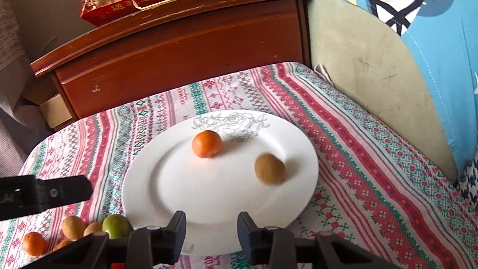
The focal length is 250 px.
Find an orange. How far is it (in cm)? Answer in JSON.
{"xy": [206, 144], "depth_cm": 27.0}
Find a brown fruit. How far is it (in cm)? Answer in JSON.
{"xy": [270, 170], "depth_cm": 22.1}
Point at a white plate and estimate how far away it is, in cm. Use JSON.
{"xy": [165, 179], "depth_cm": 27.0}
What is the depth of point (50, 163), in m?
0.377
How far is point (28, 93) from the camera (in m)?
0.511
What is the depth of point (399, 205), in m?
0.167
